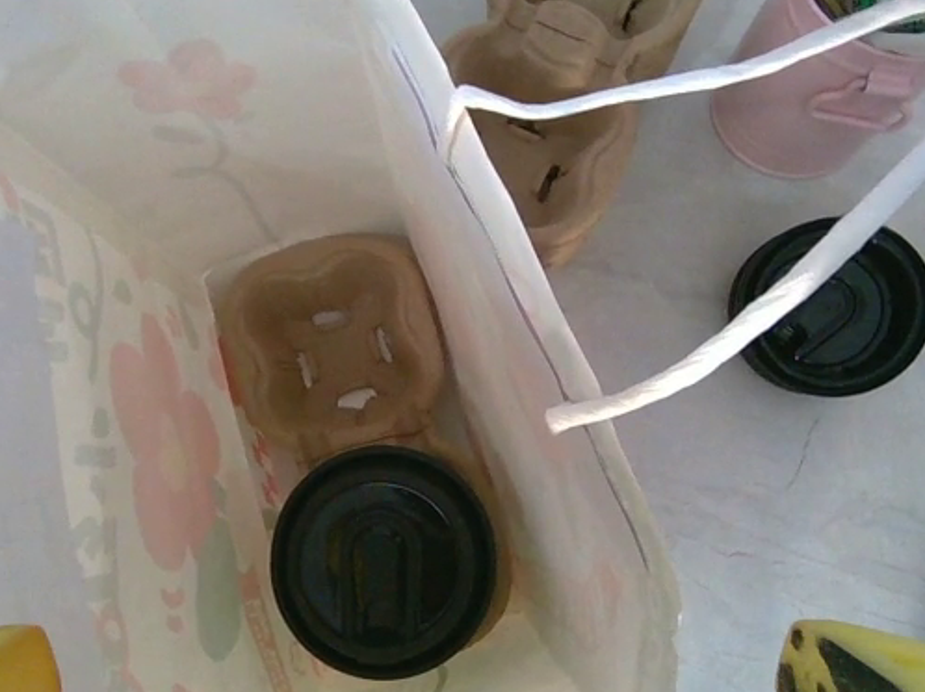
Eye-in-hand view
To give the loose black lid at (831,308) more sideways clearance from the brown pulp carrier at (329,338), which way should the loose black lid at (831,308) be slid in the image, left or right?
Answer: Right.
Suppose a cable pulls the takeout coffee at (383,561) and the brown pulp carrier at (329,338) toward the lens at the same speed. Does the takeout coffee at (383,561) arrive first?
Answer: Yes.
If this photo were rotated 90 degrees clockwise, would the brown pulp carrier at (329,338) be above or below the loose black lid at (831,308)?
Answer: Above.
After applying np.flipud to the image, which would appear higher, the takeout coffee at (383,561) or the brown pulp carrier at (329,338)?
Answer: The takeout coffee.
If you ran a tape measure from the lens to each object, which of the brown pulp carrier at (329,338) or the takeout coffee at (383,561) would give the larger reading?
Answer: The brown pulp carrier.
